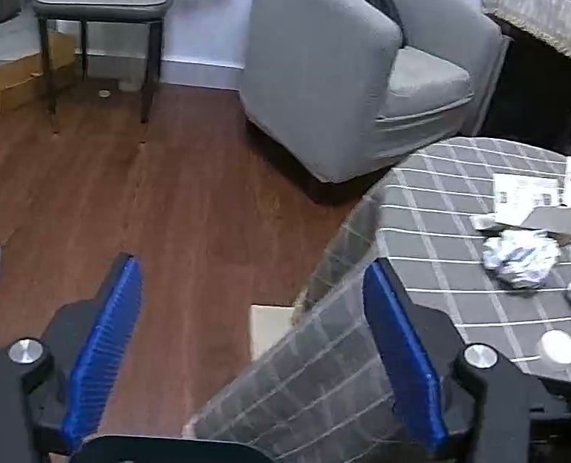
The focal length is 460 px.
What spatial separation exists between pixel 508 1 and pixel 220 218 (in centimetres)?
136.0

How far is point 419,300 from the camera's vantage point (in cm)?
30.5

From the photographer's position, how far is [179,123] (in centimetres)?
147.6

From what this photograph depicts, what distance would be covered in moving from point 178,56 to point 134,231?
0.914 meters

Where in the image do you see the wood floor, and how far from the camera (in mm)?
(142, 191), 1163 mm

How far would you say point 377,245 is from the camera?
347mm

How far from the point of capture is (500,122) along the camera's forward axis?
167.0cm

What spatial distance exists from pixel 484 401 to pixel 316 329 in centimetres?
30.2

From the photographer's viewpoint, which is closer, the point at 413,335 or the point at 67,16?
the point at 413,335

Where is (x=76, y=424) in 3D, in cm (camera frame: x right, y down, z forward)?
(-3.8, 3.9, 7.5)

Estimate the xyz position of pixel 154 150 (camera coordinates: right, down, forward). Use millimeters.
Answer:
(-395, -240, 1325)

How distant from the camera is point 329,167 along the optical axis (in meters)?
1.143

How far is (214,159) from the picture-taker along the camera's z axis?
1343mm

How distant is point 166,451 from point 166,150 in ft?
3.434

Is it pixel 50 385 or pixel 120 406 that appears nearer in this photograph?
pixel 50 385

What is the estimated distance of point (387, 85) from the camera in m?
1.002

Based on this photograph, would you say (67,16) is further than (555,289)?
Yes

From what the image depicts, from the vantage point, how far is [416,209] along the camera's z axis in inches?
15.26
